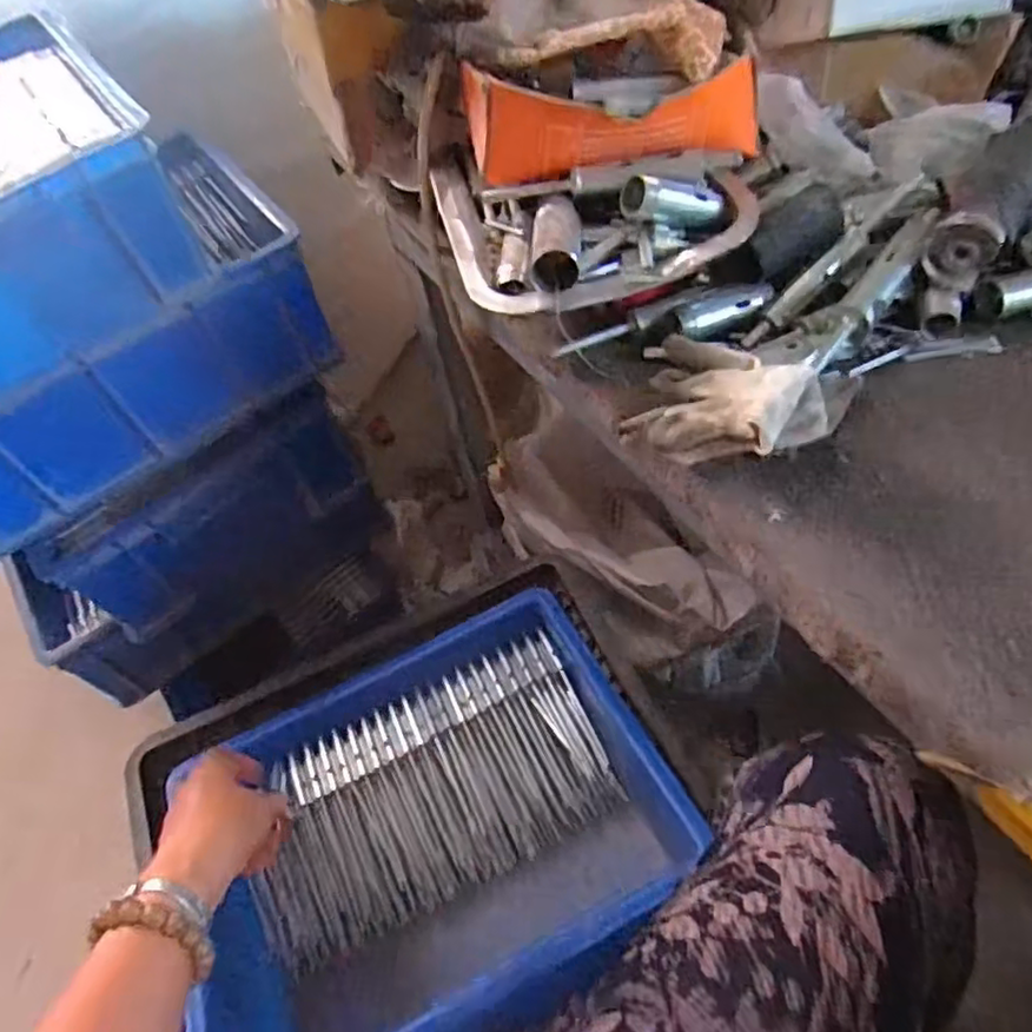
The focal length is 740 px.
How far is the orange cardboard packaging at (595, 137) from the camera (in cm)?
46.3
